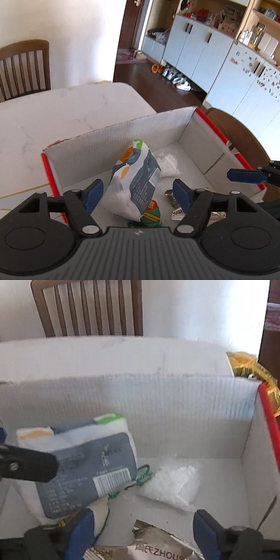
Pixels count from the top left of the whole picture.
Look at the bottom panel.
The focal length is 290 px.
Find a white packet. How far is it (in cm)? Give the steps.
Location: (170, 482)
Edge pixels: (153, 472), (198, 489)
Apparent span = √((198 − 153)² + (489 − 472)²) = 48 px
Physical span ≈ 4.8 cm
Depth = focal length × physical span / apparent span = 290 × 4.8 / 48 = 29.0 cm
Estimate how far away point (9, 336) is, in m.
1.262
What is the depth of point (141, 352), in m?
0.485
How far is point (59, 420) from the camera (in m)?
0.290
